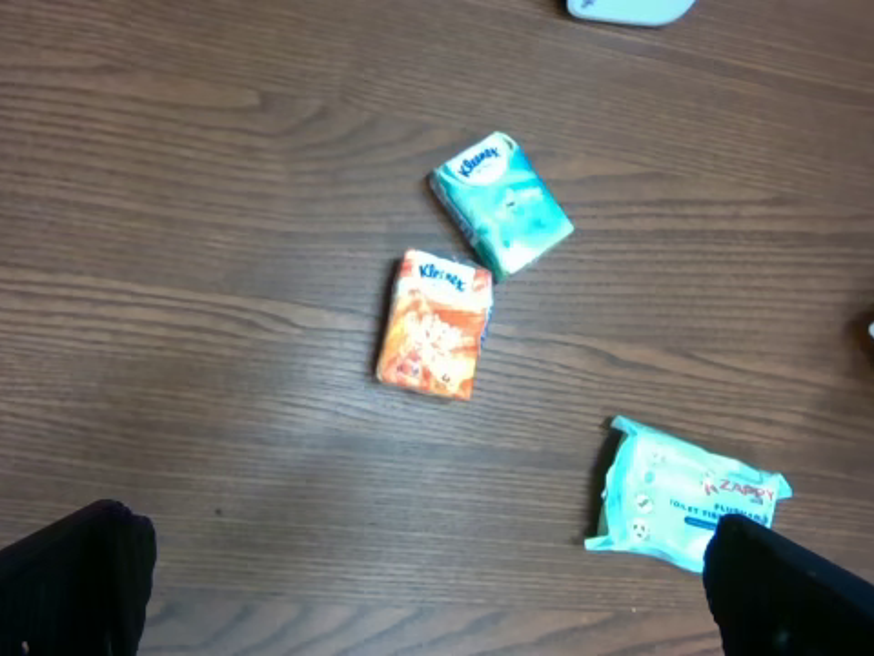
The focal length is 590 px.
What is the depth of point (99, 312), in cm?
30.9
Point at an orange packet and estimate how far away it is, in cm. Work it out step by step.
Location: (441, 307)
Edge pixels: (421, 390), (451, 260)
Size in the image = √((451 − 421)² + (390 − 260)²) = 133 px
Actual size ≈ 7.2 cm
Depth = focal length × actual size / size in the image = 590 × 7.2 / 133 = 31.9 cm
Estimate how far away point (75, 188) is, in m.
0.31
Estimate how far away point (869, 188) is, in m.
0.44
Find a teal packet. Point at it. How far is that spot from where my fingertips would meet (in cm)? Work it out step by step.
Where the fingertips would meet: pixel (419, 539), depth ≈ 9.5 cm
Teal packet: pixel (674, 485), depth ≈ 34.4 cm
Ahead = object depth − fingertip depth = 34.4 − 9.5 = 24.9 cm
Right of the fingertips ≈ 14.7 cm
Down from the fingertips ≈ 5.7 cm
Distance = √(ahead² + right² + down²) = √(24.9² + 14.7² + 5.7²) = 29.5 cm
